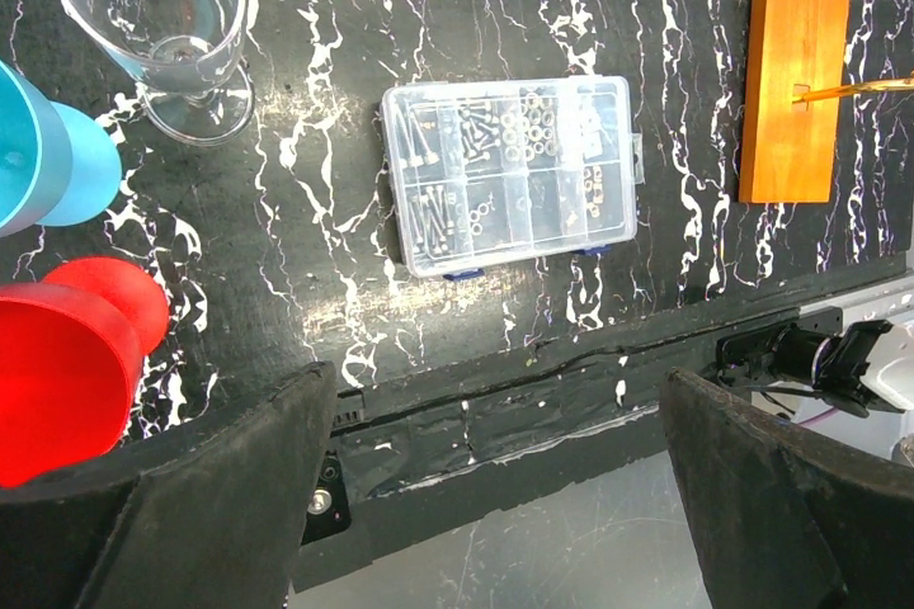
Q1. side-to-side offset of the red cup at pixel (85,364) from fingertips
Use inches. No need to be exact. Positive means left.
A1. +7

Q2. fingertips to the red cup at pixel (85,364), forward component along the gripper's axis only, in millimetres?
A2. 58

